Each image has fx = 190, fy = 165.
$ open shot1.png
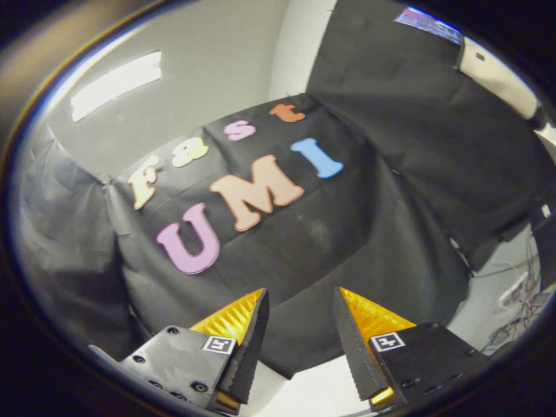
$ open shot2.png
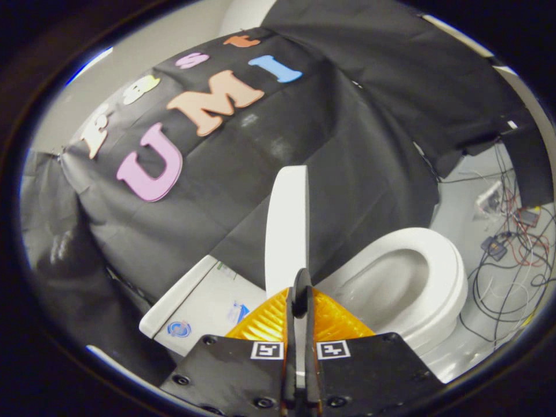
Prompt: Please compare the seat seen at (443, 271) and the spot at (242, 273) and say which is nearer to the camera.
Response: Measured from the camera, the closer of the seat seen at (443, 271) and the spot at (242, 273) is the seat seen at (443, 271).

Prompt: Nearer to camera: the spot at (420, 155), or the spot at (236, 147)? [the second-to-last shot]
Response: From the camera's viewpoint, the closer of the spot at (420, 155) and the spot at (236, 147) is the spot at (420, 155).

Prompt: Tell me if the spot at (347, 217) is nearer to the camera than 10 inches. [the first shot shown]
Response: no

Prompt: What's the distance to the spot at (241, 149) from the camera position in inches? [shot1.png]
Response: Along the camera's viewing axis, the spot at (241, 149) is 36.5 inches out.

